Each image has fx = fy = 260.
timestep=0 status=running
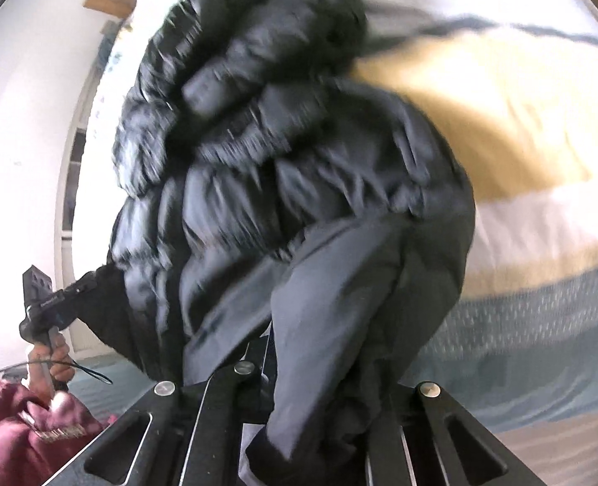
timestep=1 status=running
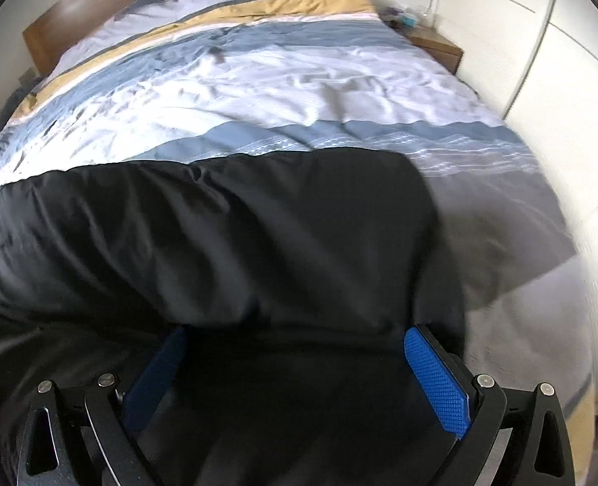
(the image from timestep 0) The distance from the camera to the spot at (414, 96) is 17.6 cm.
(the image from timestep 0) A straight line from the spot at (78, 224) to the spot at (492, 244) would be 124.0 cm long.
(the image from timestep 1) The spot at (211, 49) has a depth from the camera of 45.5 cm.
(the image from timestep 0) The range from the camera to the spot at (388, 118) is 14.5 cm.
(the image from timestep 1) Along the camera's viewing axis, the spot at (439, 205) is 23.8 cm out.
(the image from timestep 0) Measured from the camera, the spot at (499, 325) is 14.3 cm away.
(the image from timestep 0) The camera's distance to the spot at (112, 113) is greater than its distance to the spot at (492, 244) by 52.9 cm.
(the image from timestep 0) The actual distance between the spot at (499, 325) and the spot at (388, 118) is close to 17.1 cm.
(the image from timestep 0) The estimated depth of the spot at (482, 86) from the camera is 14.3 cm.
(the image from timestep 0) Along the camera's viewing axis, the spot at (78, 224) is 78.0 cm out.
